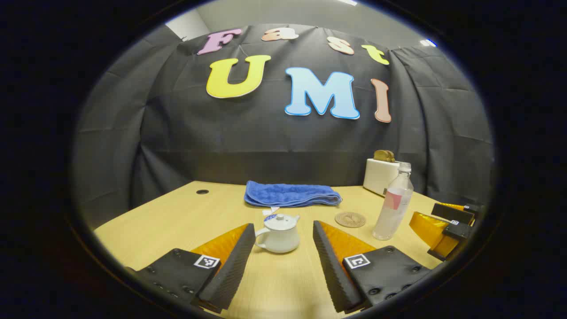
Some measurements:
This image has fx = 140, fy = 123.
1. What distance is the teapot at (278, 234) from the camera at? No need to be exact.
Approximately 9 in.
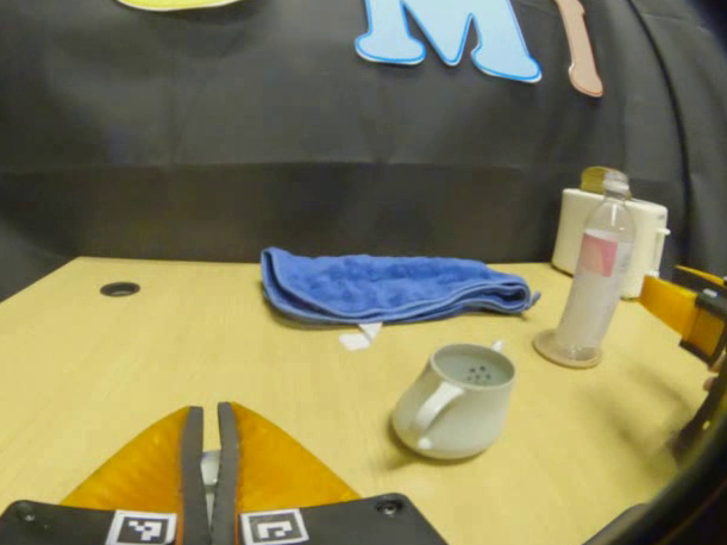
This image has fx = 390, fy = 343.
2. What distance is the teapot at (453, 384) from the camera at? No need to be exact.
Approximately 9 in.
